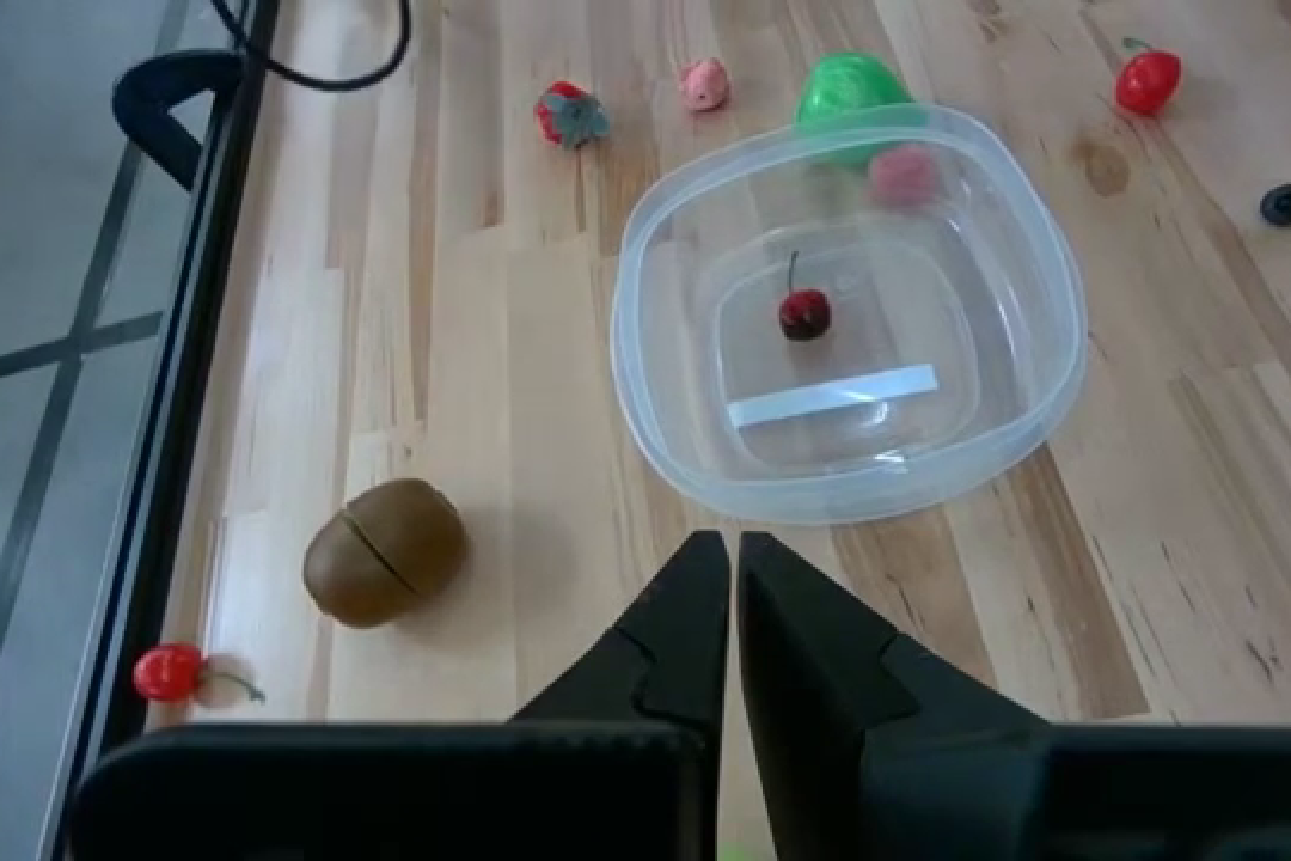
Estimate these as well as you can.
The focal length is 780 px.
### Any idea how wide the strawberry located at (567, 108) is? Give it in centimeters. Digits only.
3.4

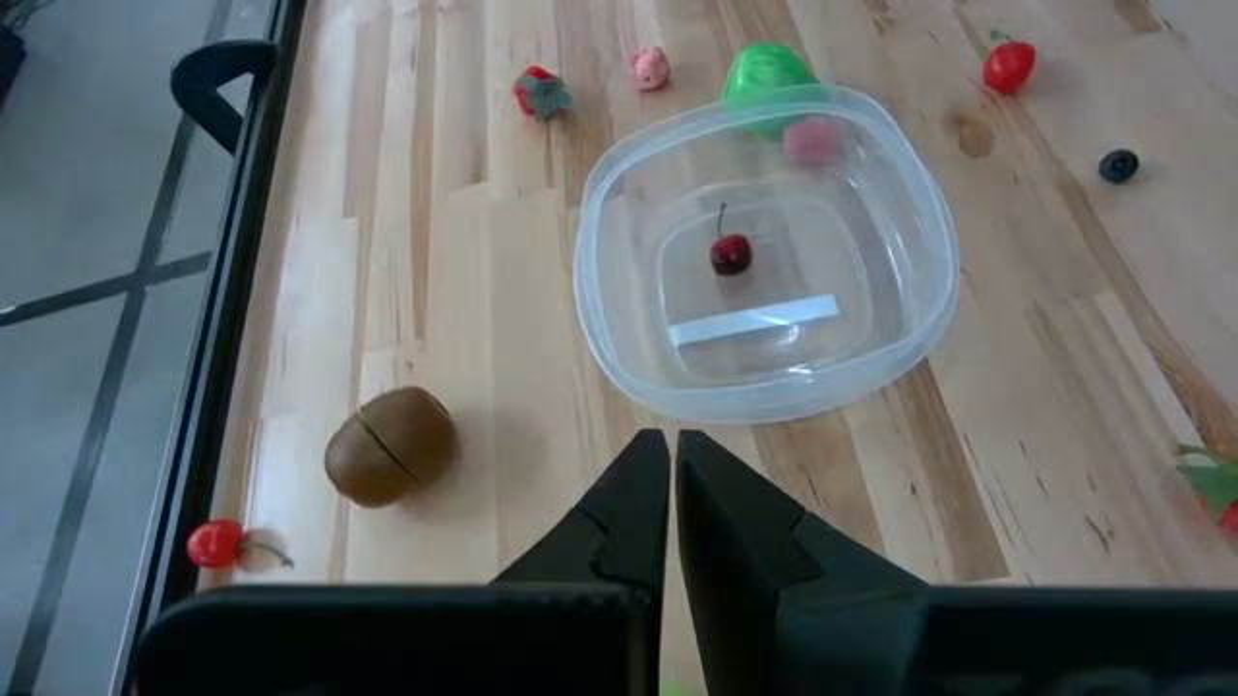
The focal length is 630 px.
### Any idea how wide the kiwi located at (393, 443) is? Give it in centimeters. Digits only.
6.3

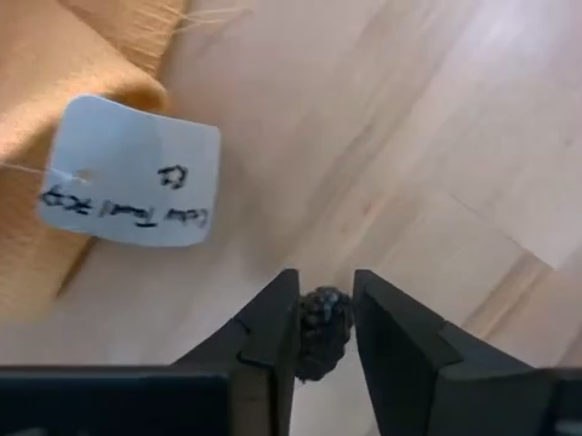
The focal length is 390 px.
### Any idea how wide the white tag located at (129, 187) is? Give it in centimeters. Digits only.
4.5

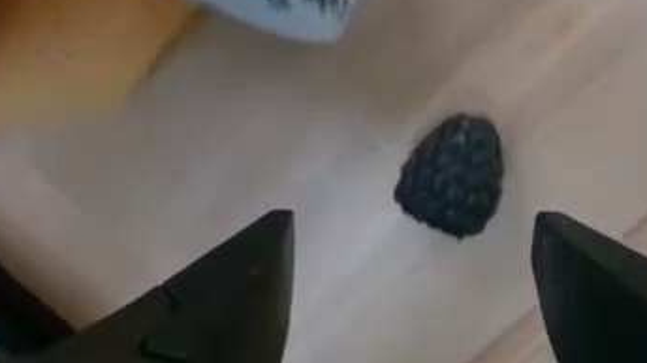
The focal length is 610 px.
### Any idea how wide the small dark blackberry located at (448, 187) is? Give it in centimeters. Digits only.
2.1

